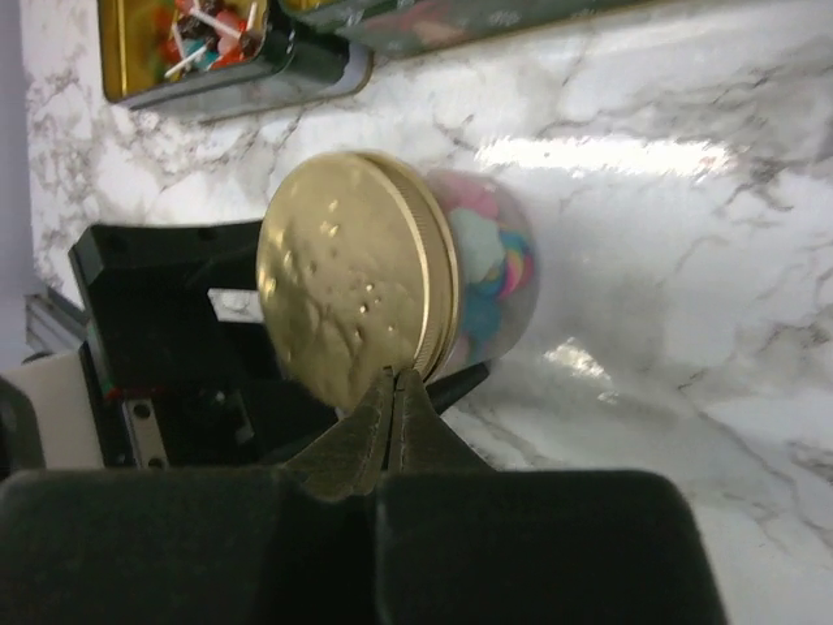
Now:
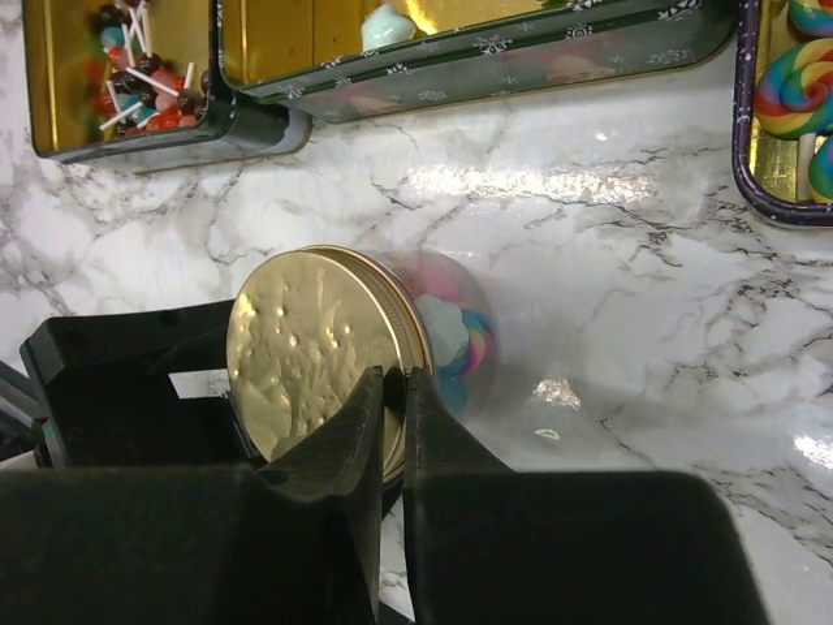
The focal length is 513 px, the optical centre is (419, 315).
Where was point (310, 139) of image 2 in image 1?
[371, 79]
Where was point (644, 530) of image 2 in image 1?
on the gripper
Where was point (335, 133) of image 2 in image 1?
[397, 71]
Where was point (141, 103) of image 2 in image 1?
[205, 47]
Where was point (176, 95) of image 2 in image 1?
[238, 37]
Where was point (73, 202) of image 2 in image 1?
[143, 155]
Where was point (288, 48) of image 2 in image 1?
out of view
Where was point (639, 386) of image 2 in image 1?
[728, 348]
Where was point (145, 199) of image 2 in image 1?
[208, 149]
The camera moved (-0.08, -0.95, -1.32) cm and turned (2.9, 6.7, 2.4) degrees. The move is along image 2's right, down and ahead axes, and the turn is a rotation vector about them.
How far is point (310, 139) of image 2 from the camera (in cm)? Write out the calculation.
Match in image 1: (371, 79)
Lens distortion: small
Corrected for the turn = (371, 79) rotated by (-2.9, -6.7, -2.4) degrees = (302, 109)
Shift in y = 109 - 139 = -30 px
Pixels from centre = 109 - 315 = -206 px
Depth = (focal length · move down - pixels from centre · move ahead) / shift = (513 · (-0.95) - (-206) · (-1.32)) / (-30) = (-487.35 - 271.92) / (-30) = -759.27 / (-30) = 25.3 cm
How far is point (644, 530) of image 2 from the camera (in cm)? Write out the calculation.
Match in image 1: it moves with the camera, so can't triangulate
Depth ≈ 3.2 cm
